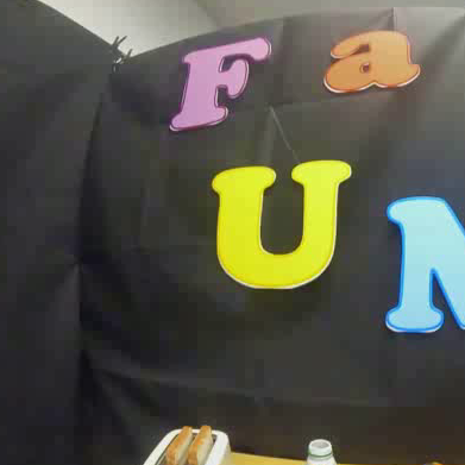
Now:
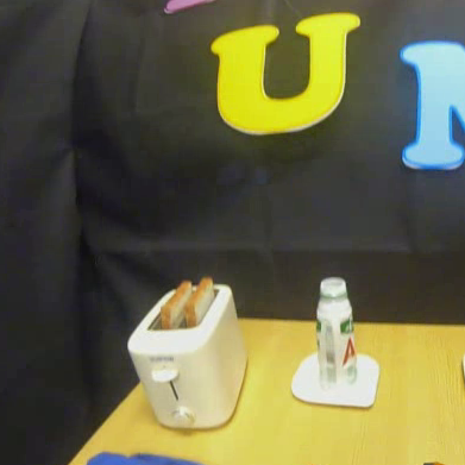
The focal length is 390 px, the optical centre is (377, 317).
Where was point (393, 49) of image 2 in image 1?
[381, 203]
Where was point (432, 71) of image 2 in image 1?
[416, 231]
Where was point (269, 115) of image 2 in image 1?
[265, 270]
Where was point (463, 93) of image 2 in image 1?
[443, 254]
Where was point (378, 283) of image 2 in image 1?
[362, 432]
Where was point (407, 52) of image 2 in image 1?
[393, 209]
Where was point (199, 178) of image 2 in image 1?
[199, 320]
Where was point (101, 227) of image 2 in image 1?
[104, 349]
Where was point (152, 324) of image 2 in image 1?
[158, 462]
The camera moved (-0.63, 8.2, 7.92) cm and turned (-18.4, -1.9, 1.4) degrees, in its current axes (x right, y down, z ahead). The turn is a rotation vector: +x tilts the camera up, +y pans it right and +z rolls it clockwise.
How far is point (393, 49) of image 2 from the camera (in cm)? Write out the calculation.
Same point in image 1: (381, 203)
Lens distortion: too large to triangulate
Depth by eye: about 52.3 cm
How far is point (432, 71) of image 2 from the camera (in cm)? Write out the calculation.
Same point in image 1: (416, 231)
Lens distortion: too large to triangulate
Depth by eye: about 54.4 cm
